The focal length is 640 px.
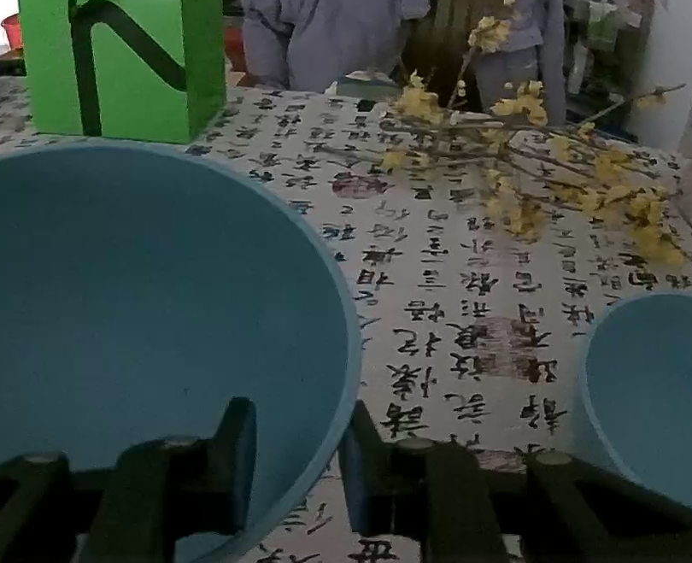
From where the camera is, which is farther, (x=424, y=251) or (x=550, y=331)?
(x=424, y=251)

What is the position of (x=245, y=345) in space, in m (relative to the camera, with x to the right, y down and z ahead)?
(-0.032, 0.020, 0.199)

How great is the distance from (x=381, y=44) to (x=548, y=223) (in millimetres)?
736

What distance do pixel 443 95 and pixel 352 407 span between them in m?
1.076

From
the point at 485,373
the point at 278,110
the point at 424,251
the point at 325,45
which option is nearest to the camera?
the point at 485,373

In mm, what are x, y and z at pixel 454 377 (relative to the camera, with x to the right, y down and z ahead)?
(63, 55, 359)

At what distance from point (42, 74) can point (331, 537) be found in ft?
1.648

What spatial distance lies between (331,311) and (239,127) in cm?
46.8

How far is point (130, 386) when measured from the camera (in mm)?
207

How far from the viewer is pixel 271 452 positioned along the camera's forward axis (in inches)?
6.85

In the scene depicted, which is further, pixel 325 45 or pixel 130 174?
pixel 325 45

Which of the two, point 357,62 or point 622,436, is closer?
point 622,436

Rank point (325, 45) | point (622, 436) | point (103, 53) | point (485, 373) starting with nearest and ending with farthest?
point (622, 436), point (485, 373), point (103, 53), point (325, 45)

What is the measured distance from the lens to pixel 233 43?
133.5 centimetres

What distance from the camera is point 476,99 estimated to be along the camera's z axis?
3.670 feet

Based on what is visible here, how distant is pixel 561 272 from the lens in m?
0.440

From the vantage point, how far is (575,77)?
6.287ft

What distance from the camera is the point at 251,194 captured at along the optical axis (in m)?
0.184

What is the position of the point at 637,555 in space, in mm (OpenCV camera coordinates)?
(35, 32, 64)

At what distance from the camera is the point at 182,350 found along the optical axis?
0.685 feet

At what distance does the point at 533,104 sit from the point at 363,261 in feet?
0.573

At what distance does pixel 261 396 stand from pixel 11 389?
8.5 centimetres

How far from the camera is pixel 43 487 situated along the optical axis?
0.078m
